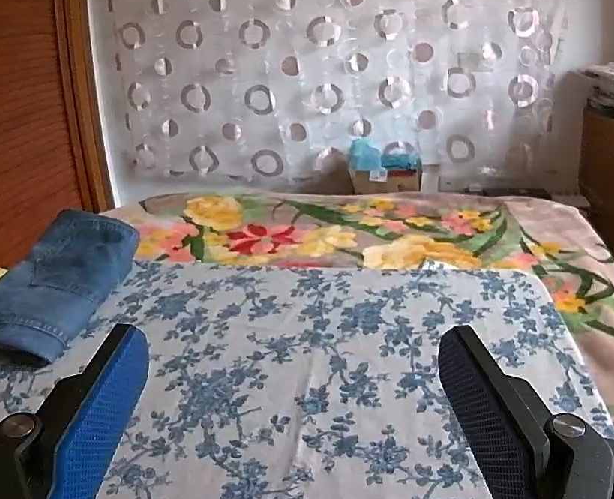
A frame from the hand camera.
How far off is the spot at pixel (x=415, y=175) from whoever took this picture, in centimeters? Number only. 200
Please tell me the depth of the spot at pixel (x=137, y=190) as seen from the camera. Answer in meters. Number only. 2.39
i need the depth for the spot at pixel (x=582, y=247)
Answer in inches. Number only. 45
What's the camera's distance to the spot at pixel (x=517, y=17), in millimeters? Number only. 1808
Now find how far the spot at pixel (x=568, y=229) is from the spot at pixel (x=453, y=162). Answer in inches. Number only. 38
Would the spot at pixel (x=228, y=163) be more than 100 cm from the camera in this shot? yes
